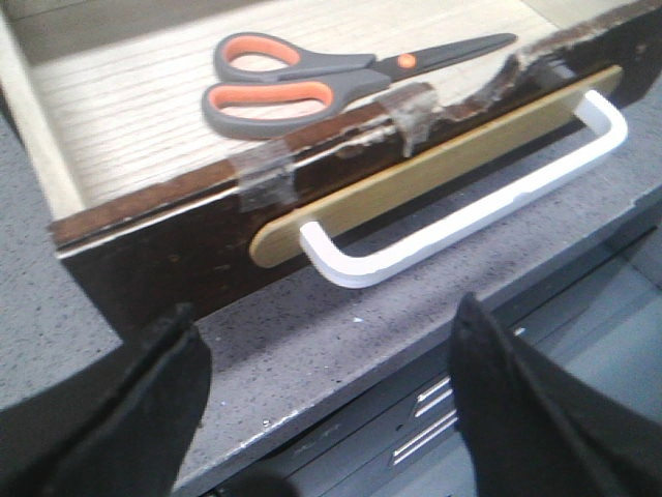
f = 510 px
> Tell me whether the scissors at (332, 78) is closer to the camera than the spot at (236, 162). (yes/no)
No
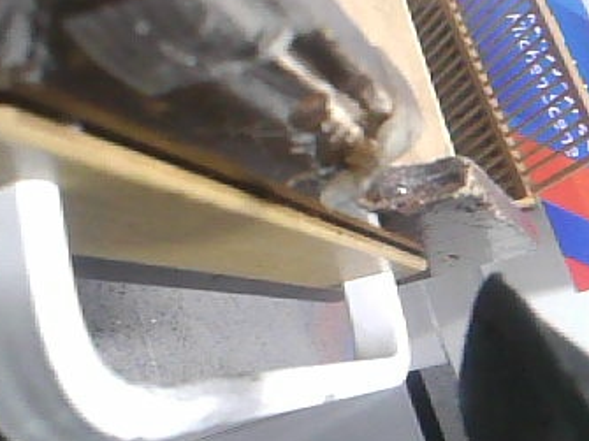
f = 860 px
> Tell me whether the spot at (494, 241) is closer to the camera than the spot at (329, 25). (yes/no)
No
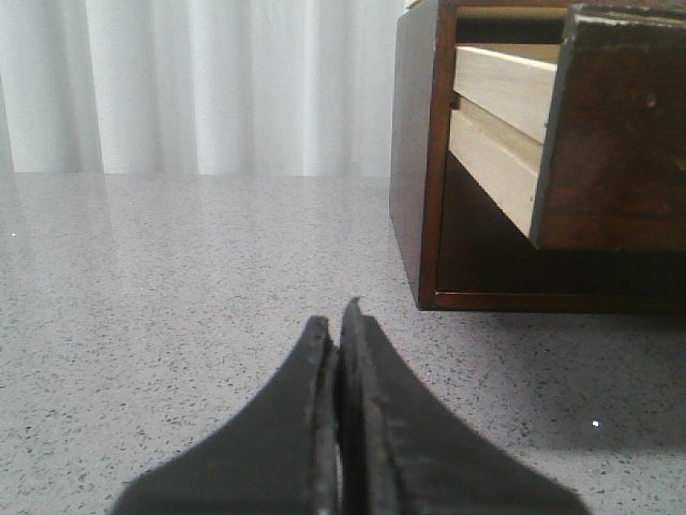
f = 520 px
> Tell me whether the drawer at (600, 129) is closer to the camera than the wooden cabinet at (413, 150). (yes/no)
Yes
